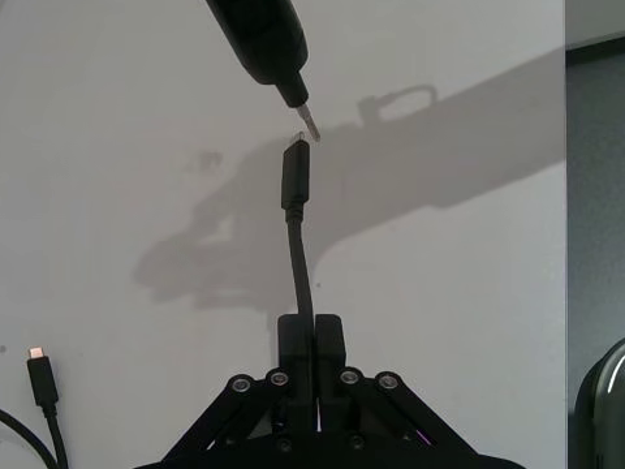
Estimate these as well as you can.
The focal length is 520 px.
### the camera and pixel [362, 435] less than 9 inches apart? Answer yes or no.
yes

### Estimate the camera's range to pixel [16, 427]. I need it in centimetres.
31.6 centimetres from the camera.

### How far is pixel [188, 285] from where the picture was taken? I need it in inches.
The depth is 13.3 inches.

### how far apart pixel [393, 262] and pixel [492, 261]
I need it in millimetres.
56 millimetres or so.

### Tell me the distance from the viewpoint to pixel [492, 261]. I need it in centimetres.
It's 29.3 centimetres away.

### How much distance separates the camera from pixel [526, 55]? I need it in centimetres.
The camera is 35.3 centimetres from pixel [526, 55].

